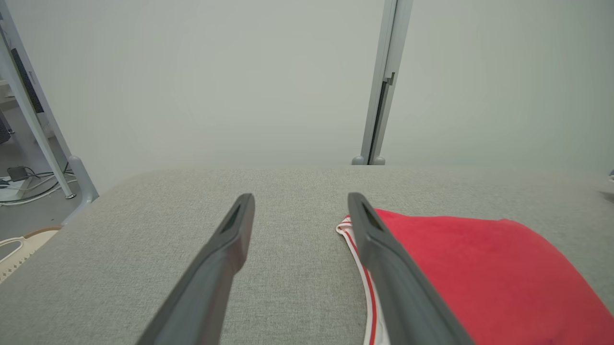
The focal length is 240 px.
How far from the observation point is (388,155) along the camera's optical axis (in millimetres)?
810

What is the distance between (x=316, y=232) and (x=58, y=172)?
1197 millimetres

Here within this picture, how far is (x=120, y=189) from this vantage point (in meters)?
0.398

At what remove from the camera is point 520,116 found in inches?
29.12

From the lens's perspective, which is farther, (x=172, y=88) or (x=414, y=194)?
(x=172, y=88)

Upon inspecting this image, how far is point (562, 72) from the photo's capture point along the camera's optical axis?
0.668 m

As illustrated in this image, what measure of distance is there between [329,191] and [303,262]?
147mm

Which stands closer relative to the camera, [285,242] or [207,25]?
[285,242]

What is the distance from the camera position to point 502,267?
8.19 inches

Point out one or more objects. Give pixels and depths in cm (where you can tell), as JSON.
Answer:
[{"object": "garment", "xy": [480, 273], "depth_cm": 20.4}, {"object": "floor", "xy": [29, 184]}]

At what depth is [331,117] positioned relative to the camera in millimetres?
737

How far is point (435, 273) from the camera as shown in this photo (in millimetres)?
202

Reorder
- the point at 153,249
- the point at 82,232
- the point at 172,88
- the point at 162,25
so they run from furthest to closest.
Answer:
1. the point at 172,88
2. the point at 162,25
3. the point at 82,232
4. the point at 153,249

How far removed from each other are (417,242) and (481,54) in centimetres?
71.1

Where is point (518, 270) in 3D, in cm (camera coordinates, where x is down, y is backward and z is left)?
(8.0, -20.6, -19.2)

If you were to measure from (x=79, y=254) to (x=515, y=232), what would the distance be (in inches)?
19.12

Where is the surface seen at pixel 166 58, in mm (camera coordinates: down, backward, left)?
(-343, -633, 393)

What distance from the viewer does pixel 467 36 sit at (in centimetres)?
62.2
